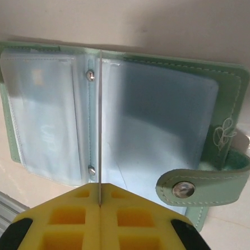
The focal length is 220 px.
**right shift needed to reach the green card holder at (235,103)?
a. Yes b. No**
a

